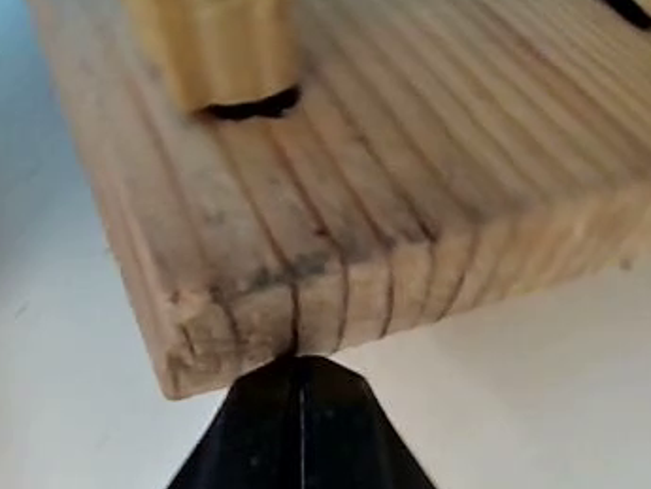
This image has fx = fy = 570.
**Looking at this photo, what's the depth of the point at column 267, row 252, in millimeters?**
I'd say 80 mm.

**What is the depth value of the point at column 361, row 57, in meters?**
It's roughly 0.107 m from the lens.

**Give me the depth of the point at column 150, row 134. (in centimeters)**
Looks like 9.3 cm.

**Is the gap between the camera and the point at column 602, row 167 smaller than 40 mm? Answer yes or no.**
no

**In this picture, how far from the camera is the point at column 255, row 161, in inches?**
Somewhere near 3.5 in.

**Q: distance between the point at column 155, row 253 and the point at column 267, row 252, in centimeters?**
My estimate is 1.5 cm.

